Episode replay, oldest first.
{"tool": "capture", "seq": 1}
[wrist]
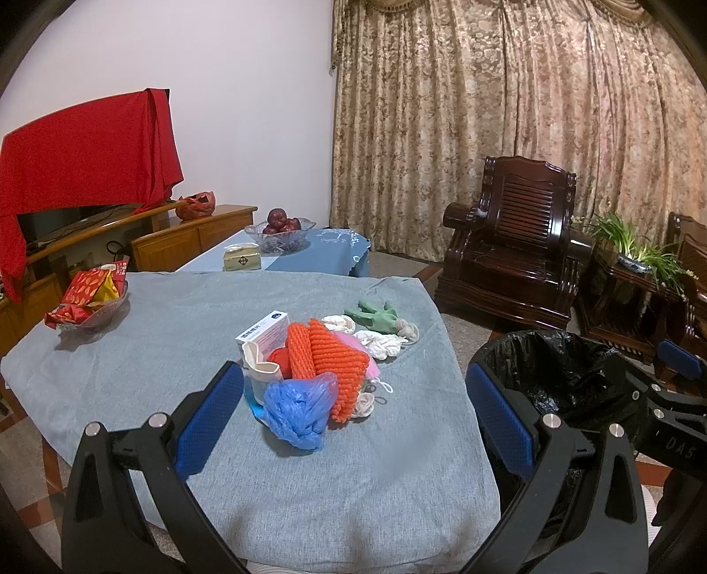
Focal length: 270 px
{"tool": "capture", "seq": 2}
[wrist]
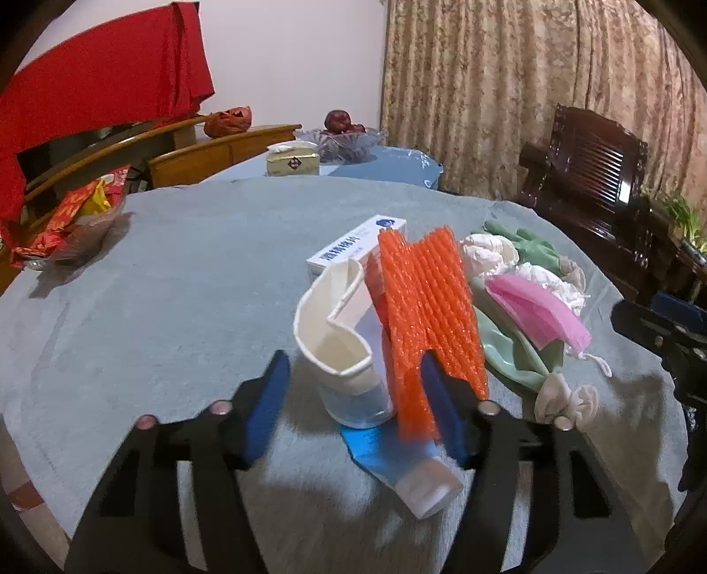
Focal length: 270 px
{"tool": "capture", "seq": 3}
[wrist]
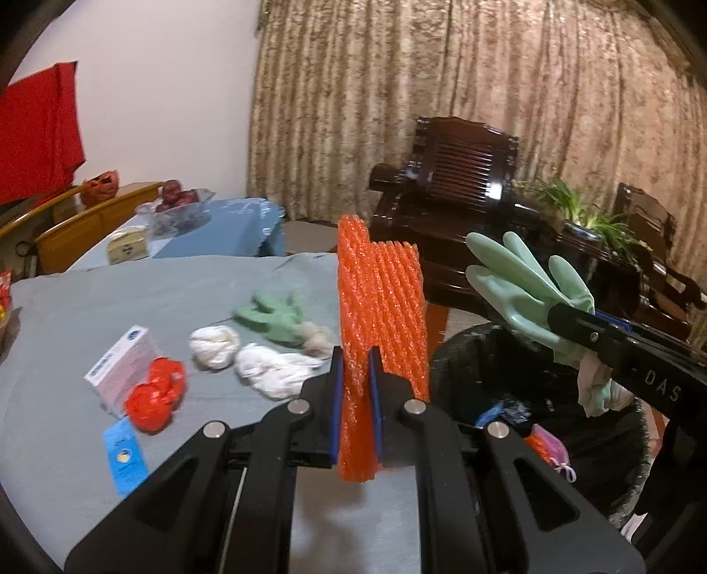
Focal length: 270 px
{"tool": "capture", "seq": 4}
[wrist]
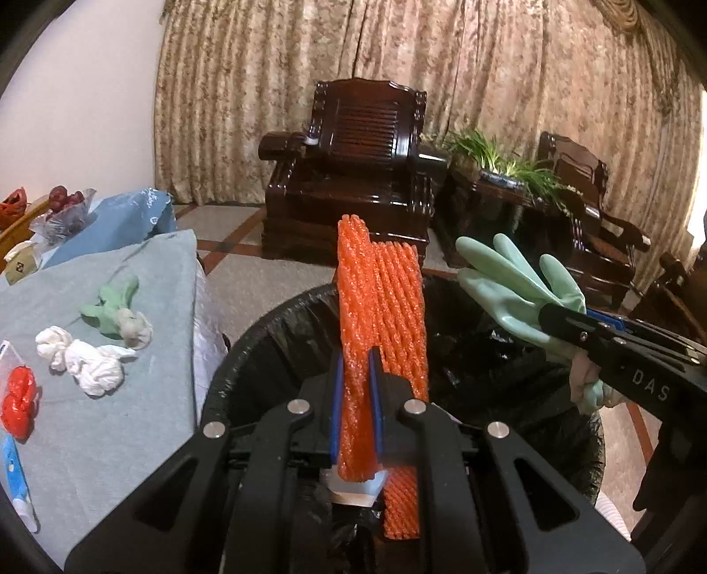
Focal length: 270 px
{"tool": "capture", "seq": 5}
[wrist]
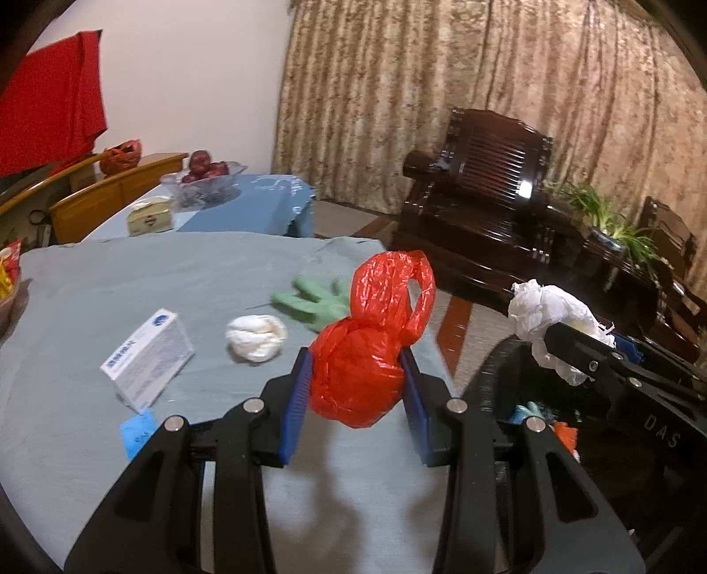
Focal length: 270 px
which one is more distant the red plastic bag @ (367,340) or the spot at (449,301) the spot at (449,301)
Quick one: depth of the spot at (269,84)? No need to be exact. about 1804mm
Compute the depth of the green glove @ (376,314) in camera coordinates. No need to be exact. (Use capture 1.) about 522mm
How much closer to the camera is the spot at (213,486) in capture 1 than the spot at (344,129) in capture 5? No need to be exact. 1729mm
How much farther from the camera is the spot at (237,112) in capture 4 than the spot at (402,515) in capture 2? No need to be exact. 1502mm
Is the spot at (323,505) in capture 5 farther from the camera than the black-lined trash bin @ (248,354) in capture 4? no
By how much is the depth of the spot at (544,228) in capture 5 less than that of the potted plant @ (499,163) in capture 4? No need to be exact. 213mm
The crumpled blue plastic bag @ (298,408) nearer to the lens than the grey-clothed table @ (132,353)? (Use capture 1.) yes
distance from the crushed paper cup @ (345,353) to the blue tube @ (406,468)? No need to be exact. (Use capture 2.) about 68mm
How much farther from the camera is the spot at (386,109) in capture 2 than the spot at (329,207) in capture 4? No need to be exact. 964mm
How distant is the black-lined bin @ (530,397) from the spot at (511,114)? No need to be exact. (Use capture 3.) about 1899mm
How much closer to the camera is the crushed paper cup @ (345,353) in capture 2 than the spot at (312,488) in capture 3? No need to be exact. 71mm
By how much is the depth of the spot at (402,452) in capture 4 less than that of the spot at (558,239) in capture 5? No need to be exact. 1385mm
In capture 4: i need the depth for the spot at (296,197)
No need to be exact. about 1149mm
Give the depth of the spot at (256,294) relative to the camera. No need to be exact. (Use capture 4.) about 1102mm
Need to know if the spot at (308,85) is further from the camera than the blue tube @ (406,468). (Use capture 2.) yes
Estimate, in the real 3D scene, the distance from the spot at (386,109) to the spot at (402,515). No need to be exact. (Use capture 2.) about 2717mm
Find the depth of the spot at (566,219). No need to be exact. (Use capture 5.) about 883mm
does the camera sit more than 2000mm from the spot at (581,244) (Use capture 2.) no
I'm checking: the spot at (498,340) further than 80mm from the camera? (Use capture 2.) yes
